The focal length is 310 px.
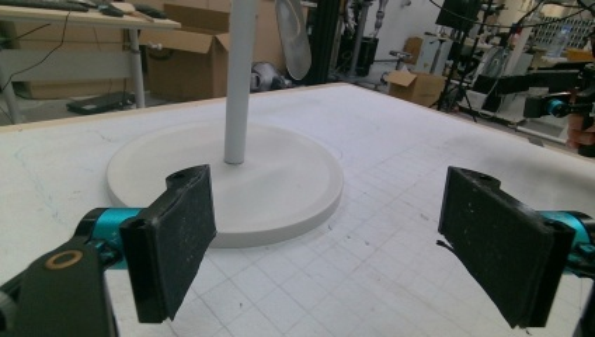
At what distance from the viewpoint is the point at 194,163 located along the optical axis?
0.278 metres

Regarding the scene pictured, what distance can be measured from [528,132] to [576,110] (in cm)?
330.1

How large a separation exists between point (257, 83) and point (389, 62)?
217.3cm

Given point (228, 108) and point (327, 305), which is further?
point (228, 108)

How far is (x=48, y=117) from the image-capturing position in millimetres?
1842

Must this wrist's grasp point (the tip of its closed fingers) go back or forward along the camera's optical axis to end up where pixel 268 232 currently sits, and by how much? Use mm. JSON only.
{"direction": "forward", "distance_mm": 98}

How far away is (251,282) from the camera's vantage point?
0.603 feet

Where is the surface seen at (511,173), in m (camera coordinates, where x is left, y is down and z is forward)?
(-0.276, 0.006, 0.391)

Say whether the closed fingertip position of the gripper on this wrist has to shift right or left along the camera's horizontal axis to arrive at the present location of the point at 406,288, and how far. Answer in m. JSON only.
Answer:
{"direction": "right", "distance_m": 0.061}

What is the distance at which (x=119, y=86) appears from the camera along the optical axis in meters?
2.076

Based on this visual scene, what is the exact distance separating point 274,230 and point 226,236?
0.033 m

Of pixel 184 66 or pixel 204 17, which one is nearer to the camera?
pixel 184 66

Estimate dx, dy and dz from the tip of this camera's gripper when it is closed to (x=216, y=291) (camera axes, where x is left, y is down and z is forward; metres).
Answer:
(0.056, 0.063, 0.062)

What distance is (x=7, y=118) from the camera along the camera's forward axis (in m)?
1.504

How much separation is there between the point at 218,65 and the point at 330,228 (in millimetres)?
2175

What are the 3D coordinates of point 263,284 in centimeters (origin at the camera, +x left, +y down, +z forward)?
(2.1, 7.0, 18.4)

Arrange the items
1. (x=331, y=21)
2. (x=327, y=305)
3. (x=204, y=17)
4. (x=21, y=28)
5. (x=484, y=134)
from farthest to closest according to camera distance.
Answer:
(x=204, y=17) → (x=21, y=28) → (x=331, y=21) → (x=484, y=134) → (x=327, y=305)

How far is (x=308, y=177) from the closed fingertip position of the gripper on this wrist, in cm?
17.1

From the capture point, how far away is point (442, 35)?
3.285m

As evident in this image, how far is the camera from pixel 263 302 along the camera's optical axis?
173 millimetres

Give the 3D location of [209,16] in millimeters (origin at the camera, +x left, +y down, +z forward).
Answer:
(667, -1156, 2298)

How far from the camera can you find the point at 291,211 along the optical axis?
235 millimetres

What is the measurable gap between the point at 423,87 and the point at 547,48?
149.9cm

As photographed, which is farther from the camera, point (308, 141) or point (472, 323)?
point (308, 141)

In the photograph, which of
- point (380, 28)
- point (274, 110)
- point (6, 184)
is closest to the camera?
point (6, 184)

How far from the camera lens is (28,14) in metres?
1.141
